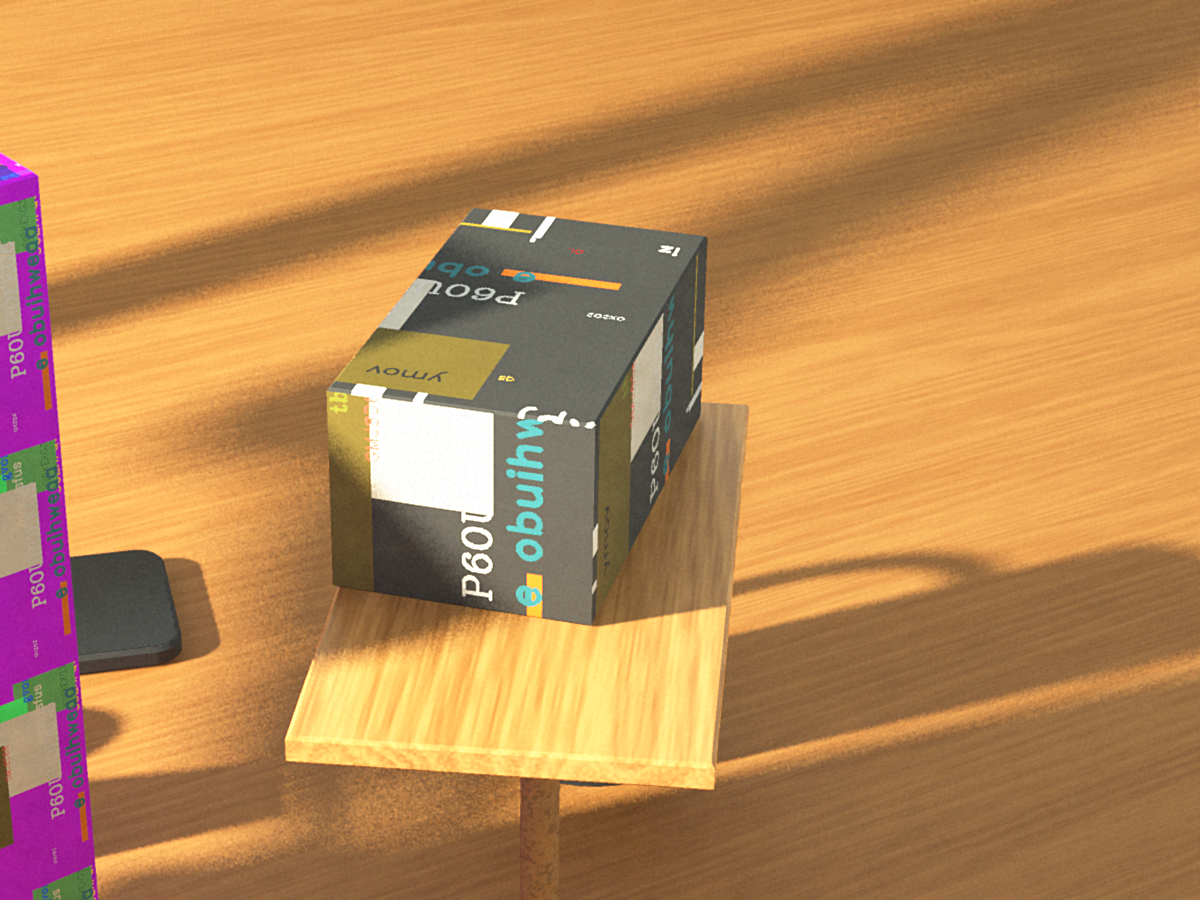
the spot at pixel (394,463) to the box near (517,415) dist: 3.8 cm
sensor-to-spot at pixel (878,330) distance: 126.2 cm
the spot at pixel (394,463) z distance from camera: 71.8 cm
nearer of the spot at pixel (596,103) and the box near (517,415): the box near (517,415)
the spot at pixel (349,584) depth from viewpoint: 74.0 cm
depth of the spot at pixel (195,653): 100.7 cm
